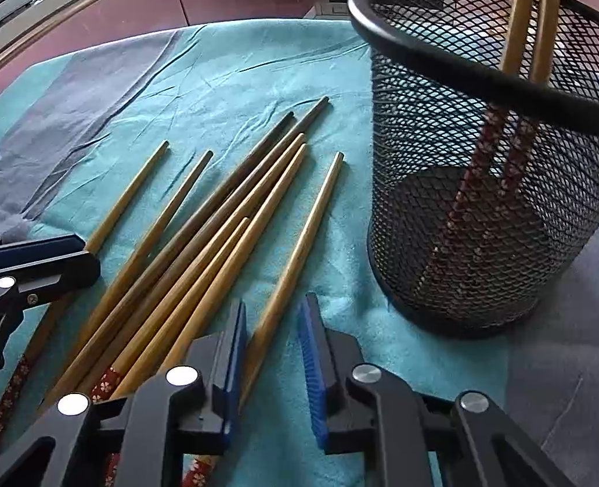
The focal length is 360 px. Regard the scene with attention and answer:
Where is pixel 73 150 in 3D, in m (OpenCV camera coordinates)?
(-0.152, -0.062, 0.200)

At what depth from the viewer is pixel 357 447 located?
6.8 cm

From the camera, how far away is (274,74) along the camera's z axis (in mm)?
215

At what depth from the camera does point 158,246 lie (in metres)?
0.145

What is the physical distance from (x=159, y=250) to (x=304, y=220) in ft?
0.206

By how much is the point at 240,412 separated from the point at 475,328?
7.9 centimetres

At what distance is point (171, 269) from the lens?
0.133m

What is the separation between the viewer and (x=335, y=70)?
0.209 m

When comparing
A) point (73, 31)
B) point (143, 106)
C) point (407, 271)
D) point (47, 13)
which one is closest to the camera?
point (407, 271)

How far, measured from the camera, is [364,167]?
157 mm

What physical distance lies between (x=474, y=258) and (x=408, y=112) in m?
0.040

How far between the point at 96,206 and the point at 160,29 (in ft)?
2.938

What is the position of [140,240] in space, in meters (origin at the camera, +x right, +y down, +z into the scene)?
(-0.068, -0.001, 0.143)

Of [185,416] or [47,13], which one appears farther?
[47,13]

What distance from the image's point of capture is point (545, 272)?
8.1cm

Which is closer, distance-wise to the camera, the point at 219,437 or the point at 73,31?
the point at 219,437

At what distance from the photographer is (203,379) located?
0.255 ft

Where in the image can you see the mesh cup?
(511,168)
